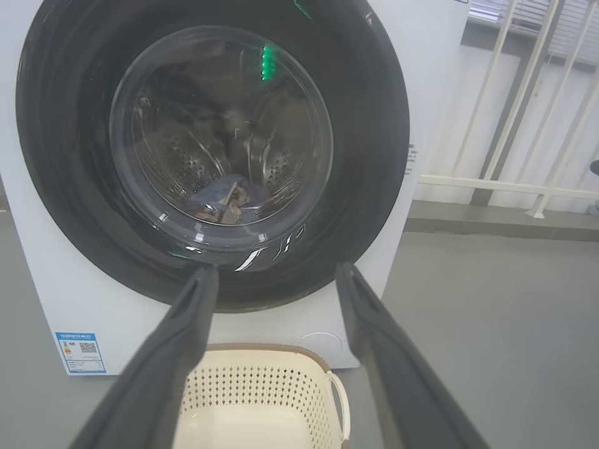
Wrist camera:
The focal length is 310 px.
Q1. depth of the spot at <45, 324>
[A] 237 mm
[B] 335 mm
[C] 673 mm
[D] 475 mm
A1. C

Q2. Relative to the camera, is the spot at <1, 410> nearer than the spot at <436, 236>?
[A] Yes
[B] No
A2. A

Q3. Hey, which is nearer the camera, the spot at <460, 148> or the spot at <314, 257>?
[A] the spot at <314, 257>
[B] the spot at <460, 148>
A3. A

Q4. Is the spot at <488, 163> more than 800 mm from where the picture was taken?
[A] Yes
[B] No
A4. A

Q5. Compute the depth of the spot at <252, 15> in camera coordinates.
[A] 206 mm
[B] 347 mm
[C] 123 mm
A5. B

